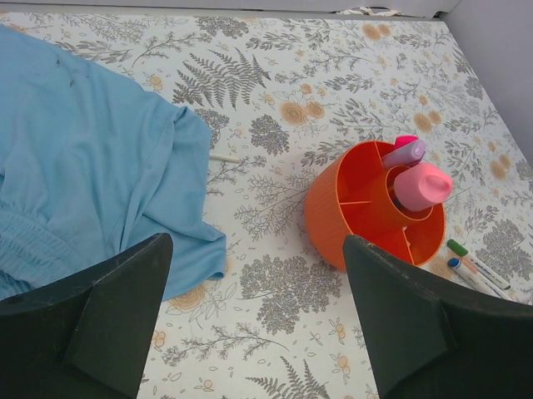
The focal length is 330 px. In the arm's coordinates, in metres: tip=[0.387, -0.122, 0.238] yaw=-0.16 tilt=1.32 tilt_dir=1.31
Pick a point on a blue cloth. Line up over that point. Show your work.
Blue cloth: at (104, 161)
Spot straight below the gripper: (181, 300)
Gap right in the image ≈ -0.095 m
Gap up in the image ≈ 0.130 m
Image right, in the arm's axes = (cos(yaw), sin(yaw)) = (cos(-0.16), sin(-0.16)) = (0.987, -0.159)
Image up, in the arm's axes = (-sin(yaw), cos(yaw)) = (0.159, 0.987)
Move = gap right · image right + gap up · image up = -0.095 · (0.987, -0.159) + 0.130 · (0.159, 0.987) = (-0.073, 0.143) m
Goal = tip + move = (0.387, -0.122) + (-0.073, 0.143) = (0.314, 0.021) m
Length of the move = √((-0.073)² + 0.143²) = 0.161 m
Lined up already (within 0.02 m)? 0.161 ≥ 0.02, so no
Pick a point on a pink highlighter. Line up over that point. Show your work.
Pink highlighter: at (422, 187)
Spot straight below the gripper: (181, 300)
Gap right in the image ≈ 0.184 m
Gap up in the image ≈ 0.090 m
Image right, in the arm's axes = (cos(yaw), sin(yaw)) = (cos(-0.16), sin(-0.16)) = (0.987, -0.159)
Image up, in the arm's axes = (-sin(yaw), cos(yaw)) = (0.159, 0.987)
Move = gap right · image right + gap up · image up = 0.184 · (0.987, -0.159) + 0.090 · (0.159, 0.987) = (0.196, 0.060) m
Goal = tip + move = (0.387, -0.122) + (0.196, 0.060) = (0.583, -0.062) m
Length of the move = √(0.196² + 0.060²) = 0.205 m
Lined up already (within 0.02 m)? 0.205 ≥ 0.02, so no
